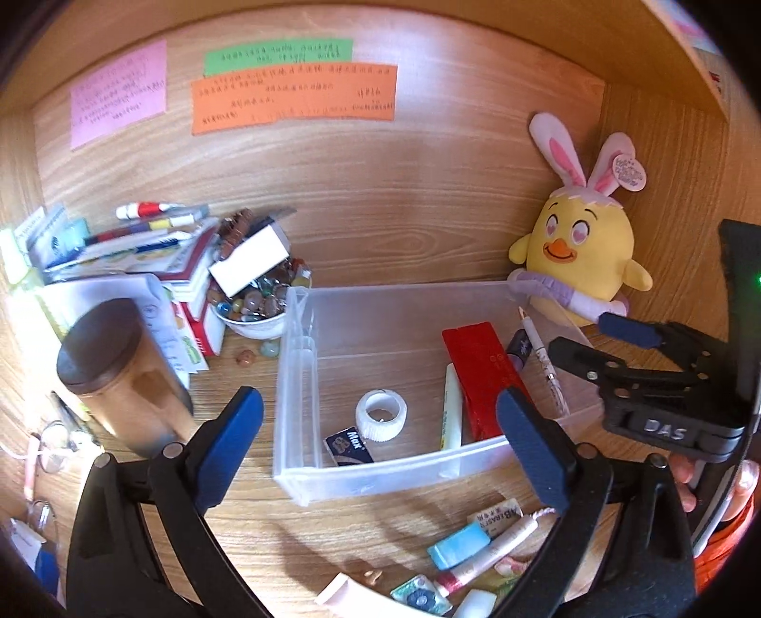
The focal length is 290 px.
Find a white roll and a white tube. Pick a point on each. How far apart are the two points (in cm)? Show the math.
White roll: pixel (374, 430), depth ≈ 20.6 cm
White tube: pixel (453, 393), depth ≈ 24.1 cm
Gap in the image plane ≈ 7.0 cm
Depth gap = 24.1 - 20.6 = 3.5 cm
Distance = √(gap in the image plane² + depth gap²) = √(7.0² + 3.5²) = 7.8 cm
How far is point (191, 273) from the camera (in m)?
0.204
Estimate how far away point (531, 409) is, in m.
0.087
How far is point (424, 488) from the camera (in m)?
0.191
